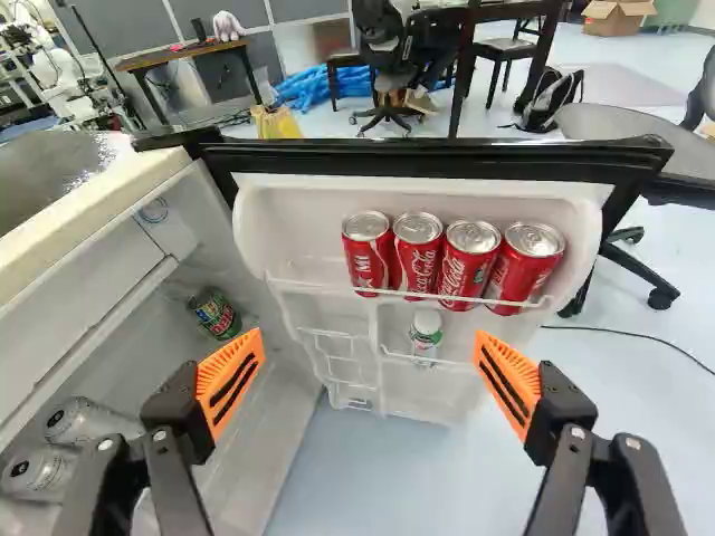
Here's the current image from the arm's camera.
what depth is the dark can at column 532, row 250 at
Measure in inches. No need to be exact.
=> 10 inches.
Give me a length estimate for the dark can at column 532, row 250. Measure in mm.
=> 84 millimeters.
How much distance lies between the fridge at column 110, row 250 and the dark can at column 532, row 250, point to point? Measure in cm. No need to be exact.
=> 48 centimeters.
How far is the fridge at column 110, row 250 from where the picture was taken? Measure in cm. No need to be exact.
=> 32 centimeters.
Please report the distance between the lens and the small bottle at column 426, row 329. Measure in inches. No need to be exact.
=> 16 inches.
